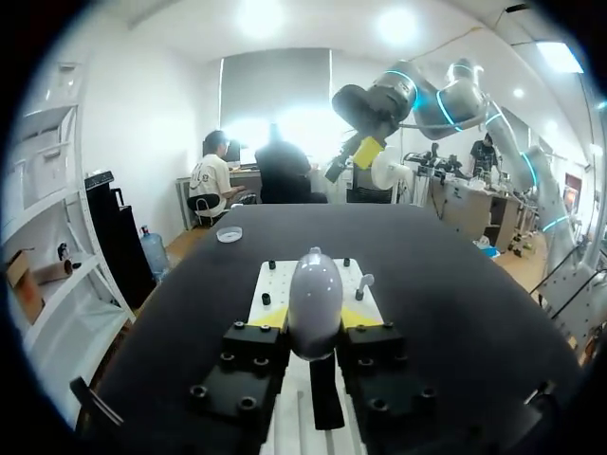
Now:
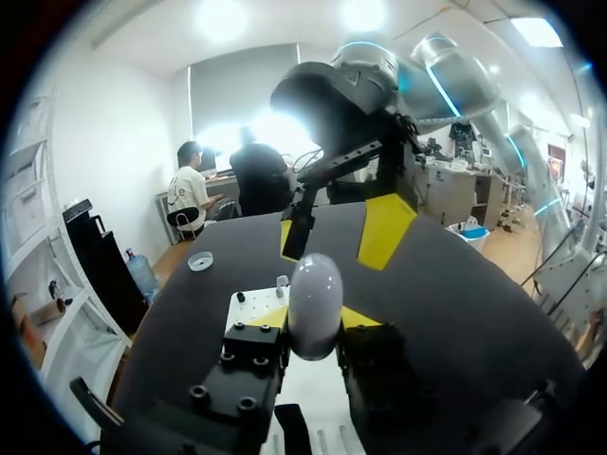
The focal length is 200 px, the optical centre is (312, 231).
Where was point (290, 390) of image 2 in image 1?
hidden
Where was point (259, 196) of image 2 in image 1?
[281, 191]
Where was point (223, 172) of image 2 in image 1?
[246, 166]
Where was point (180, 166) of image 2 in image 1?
[205, 154]
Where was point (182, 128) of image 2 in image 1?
[210, 117]
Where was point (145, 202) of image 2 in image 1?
[166, 184]
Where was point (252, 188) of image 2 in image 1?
[276, 182]
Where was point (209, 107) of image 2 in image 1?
[239, 100]
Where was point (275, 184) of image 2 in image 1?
[298, 182]
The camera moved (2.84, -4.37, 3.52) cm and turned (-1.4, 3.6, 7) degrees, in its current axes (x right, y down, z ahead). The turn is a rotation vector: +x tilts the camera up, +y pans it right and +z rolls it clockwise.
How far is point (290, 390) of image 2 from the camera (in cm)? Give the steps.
Match in image 1: hidden, so can't triangulate
Estimated depth ≈ 15.2 cm
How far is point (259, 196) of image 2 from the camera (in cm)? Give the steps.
Match in image 1: (281, 191)
Lens distortion: small
Without the rotation = (281, 191) rotated by (1.4, -3.6, -7) degrees = (263, 190)
Shift in y = 190 - 196 = -6 px, too small to triangulate
Estimated depth ≈ 166.8 cm
